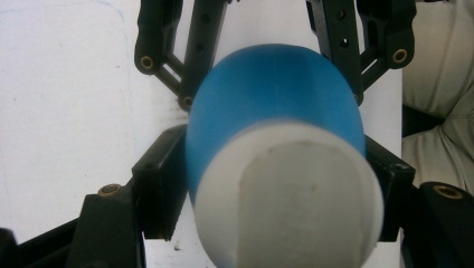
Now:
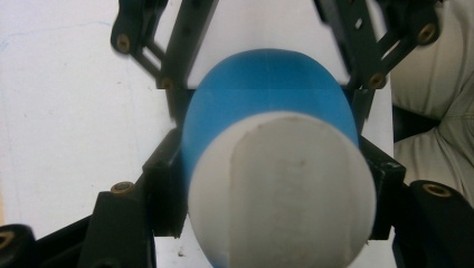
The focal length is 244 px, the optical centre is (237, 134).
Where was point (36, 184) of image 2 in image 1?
[26, 172]
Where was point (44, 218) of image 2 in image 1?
[33, 207]
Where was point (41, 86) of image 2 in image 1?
[33, 68]
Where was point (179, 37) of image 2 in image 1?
moved
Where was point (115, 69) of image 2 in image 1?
[113, 53]
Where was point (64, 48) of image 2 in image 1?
[58, 28]
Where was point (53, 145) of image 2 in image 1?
[44, 131]
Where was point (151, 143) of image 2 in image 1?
[149, 132]
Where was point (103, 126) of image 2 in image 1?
[98, 113]
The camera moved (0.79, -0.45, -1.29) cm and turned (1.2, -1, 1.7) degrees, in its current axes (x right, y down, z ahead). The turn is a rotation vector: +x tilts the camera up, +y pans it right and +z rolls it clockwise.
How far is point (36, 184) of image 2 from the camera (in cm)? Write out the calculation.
Match in image 1: (26, 172)
Lens distortion: small
With the camera's turn undone = (26, 172) rotated by (-1.2, 1, -1.7) degrees = (34, 183)
Disparity in x = 34 − 36 = -2 px, too small to triangulate
Depth by eye ≈ 32.0 cm
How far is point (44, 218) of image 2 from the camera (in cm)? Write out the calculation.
Match in image 1: (33, 207)
Lens distortion: small
With the camera's turn undone = (33, 207) rotated by (-1.2, 1, -1.7) degrees = (41, 217)
Disparity in x = 41 − 44 = -3 px, too small to triangulate
Depth by eye ≈ 32.2 cm
